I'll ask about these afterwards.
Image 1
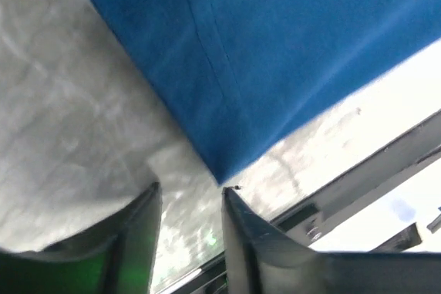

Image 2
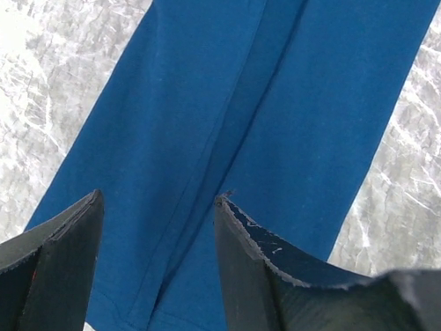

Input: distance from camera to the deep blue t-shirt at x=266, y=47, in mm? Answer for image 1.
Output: 112
